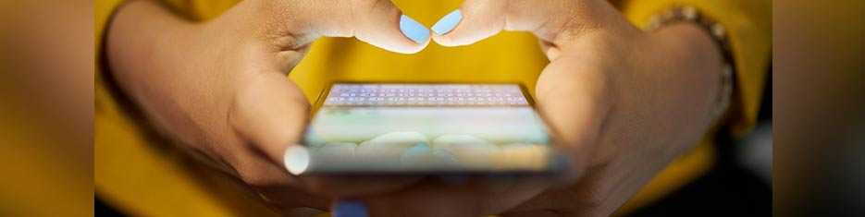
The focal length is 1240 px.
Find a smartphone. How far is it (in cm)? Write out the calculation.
Location: (424, 130)
Opposite edges: (304, 133), (549, 130)
Apparent size = sqrt((549 - 304)**2 + (133 - 130)**2) = 245 px
Actual size ~ 7.1 cm
Depth = focal length * actual size / apparent size = 1240 * 7.1 / 245 = 35.9 cm
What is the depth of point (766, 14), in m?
0.42
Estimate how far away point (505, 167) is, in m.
0.36
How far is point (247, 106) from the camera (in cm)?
37.1
